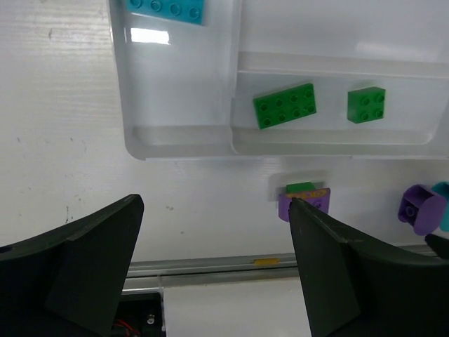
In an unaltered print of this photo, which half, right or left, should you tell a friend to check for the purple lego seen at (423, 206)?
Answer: Right
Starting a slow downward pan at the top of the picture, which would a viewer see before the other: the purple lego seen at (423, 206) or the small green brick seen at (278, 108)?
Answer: The small green brick
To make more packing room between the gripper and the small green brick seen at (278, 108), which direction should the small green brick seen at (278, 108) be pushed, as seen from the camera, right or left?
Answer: Right
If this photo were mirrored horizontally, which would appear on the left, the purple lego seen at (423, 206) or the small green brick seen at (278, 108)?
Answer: The purple lego
